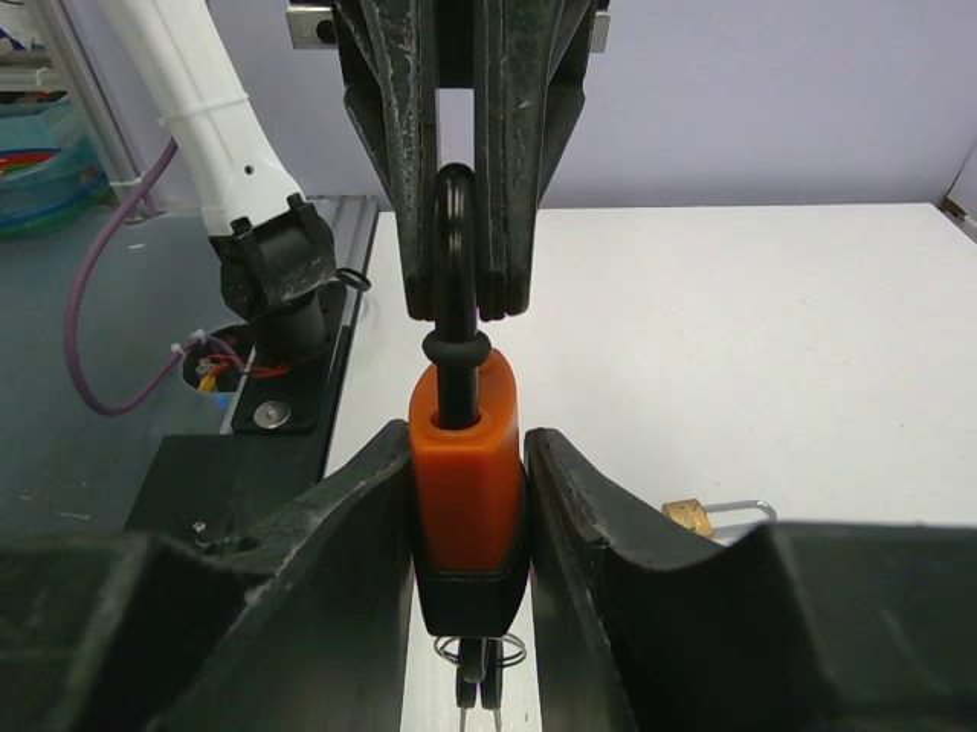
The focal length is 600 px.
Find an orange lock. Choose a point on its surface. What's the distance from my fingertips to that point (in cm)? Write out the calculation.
Where the fingertips would meet: pixel (474, 436), depth ≈ 14.9 cm
Orange lock: pixel (466, 468), depth ≈ 10.4 cm
Forward = object depth - fingertip depth = 10.4 - 14.9 = -4.5 cm
Right of the fingertips ≈ -0.1 cm
Down from the fingertips ≈ 0.0 cm
Total distance = √(forward² + right² + down²) = √((-4.5)² + (-0.1)² + 0.0²) = 4.5 cm
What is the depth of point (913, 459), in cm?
46.4
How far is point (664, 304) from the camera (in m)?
0.61
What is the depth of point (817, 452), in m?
0.47
